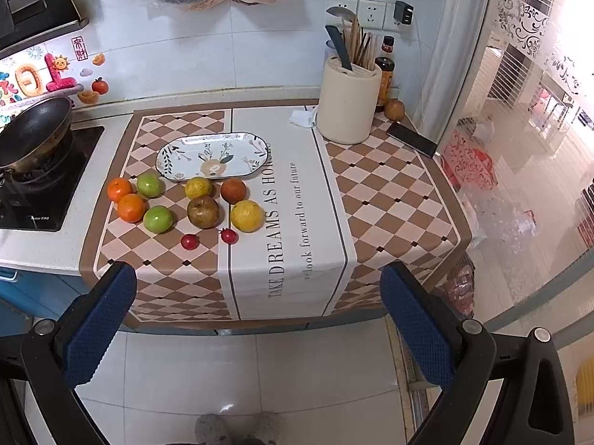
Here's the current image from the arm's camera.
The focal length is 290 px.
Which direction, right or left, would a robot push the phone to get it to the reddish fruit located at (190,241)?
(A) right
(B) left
B
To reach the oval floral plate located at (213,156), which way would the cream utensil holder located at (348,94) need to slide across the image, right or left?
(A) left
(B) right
A
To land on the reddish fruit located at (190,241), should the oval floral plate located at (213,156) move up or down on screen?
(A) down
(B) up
A
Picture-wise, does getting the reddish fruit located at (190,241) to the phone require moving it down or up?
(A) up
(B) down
A
